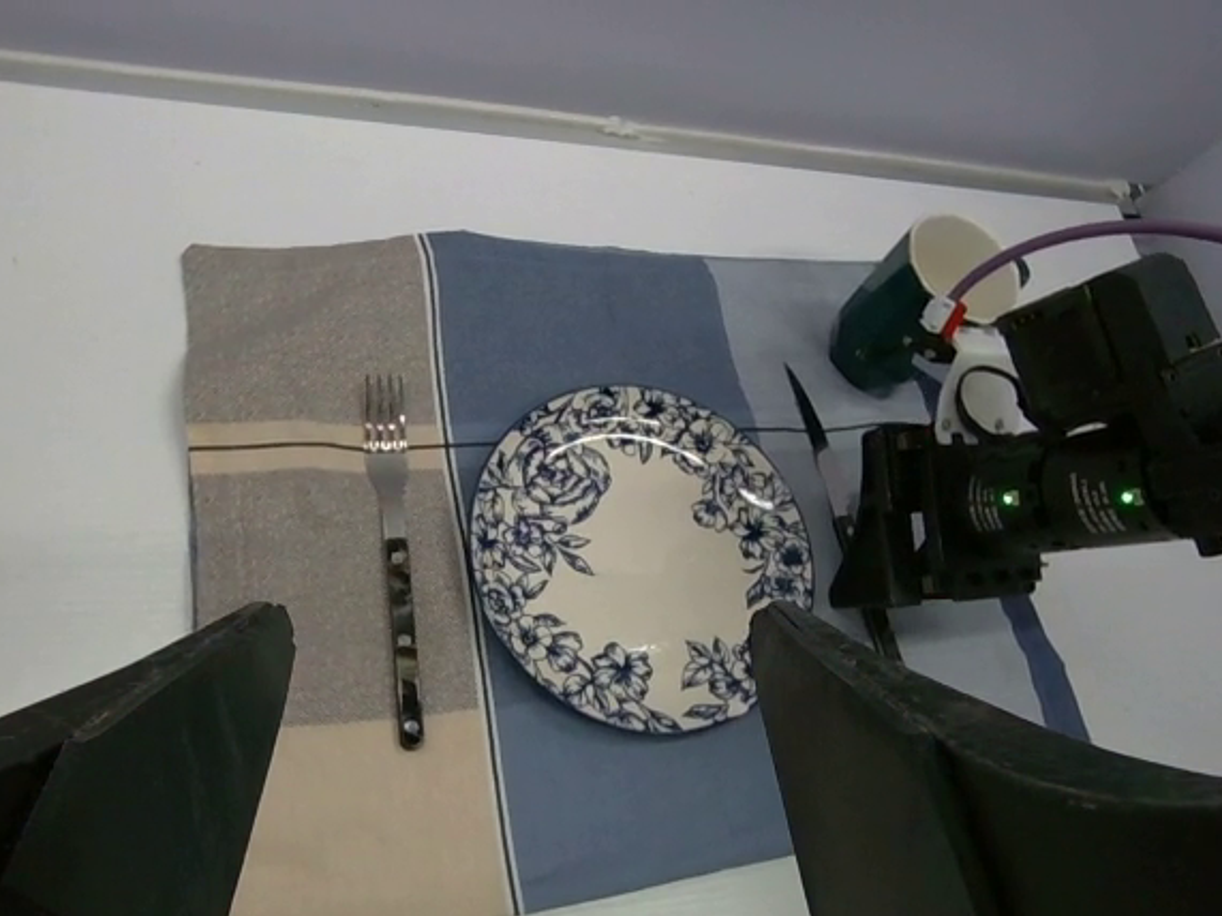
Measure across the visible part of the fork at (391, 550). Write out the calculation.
Real size ≈ 21.4 cm
Edge pixels: (381, 376), (403, 748)
Size in pixels = √((403 - 381)² + (748 - 376)²) = 373 px
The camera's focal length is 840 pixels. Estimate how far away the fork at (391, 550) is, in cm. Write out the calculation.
Distance = focal length × real size / size in pixels = 840 × 21.4 / 373 = 48.2 cm
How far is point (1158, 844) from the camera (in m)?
0.051
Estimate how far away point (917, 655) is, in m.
0.532
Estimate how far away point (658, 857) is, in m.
0.446
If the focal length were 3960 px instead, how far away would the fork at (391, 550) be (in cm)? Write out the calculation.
Distance = focal length × real size / size in pixels = 3960 × 21.4 / 373 = 227.2 cm
